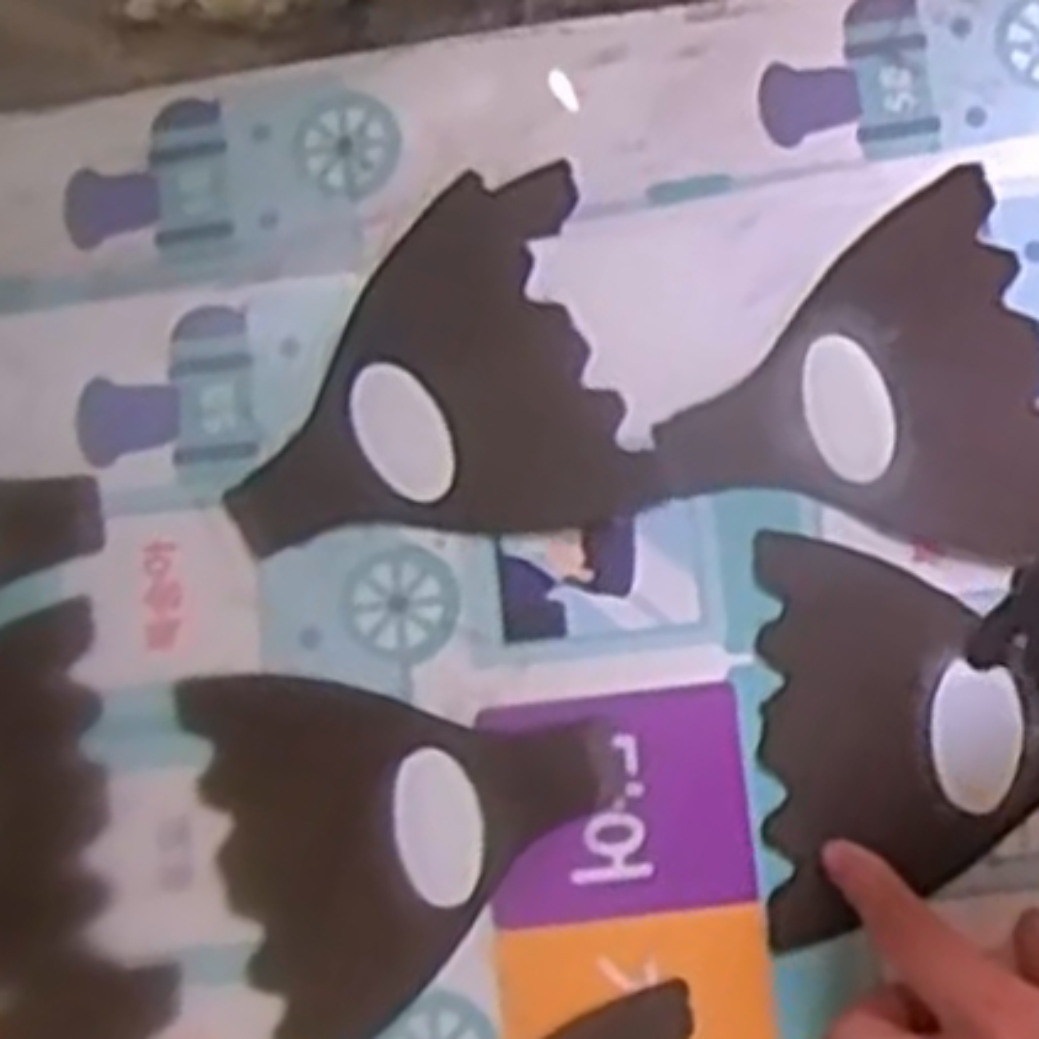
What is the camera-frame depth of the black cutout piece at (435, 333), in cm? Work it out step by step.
Opposite edges: (225, 496), (642, 496)
Actual size parallel to the image plane ≈ 13.8 cm
Size in pixels = 642 - 225 = 417 px
Focal length ≈ 1820 px
Distance from the camera = focal length · actual size / size in pixels = 1820 · 13.8 / 417 = 60.2 cm
